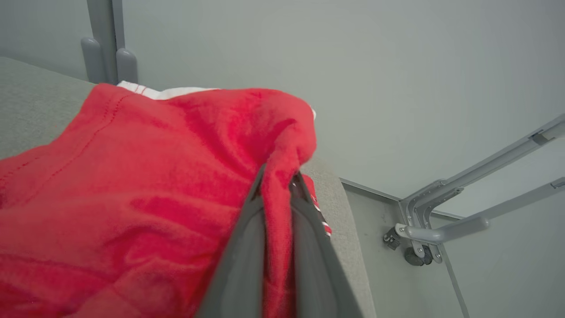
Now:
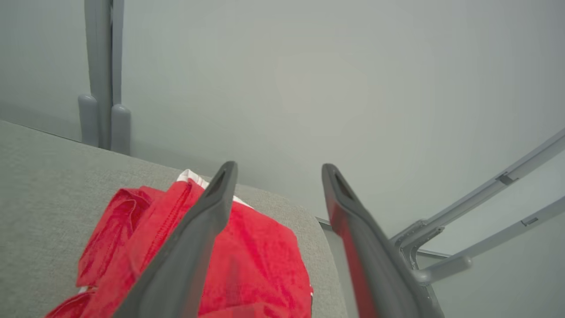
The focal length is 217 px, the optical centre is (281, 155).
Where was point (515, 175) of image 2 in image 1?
[551, 134]
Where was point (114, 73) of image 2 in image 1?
[115, 10]
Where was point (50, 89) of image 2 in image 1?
[50, 31]
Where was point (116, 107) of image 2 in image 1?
[120, 51]
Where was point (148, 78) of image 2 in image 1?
[152, 15]
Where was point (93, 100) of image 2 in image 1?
[97, 43]
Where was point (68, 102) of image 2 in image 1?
[71, 45]
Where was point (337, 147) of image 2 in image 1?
[358, 98]
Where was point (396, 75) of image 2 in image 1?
[434, 9]
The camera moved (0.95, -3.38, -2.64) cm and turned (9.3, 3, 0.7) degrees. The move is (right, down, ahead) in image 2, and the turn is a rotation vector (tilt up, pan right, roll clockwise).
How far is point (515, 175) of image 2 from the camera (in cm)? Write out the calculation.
Match in image 1: (551, 134)
Lens distortion: too large to triangulate
Estimated depth ≈ 63.2 cm
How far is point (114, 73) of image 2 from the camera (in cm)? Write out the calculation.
Match in image 1: (115, 10)
Lens distortion: too large to triangulate
Estimated depth ≈ 43.7 cm
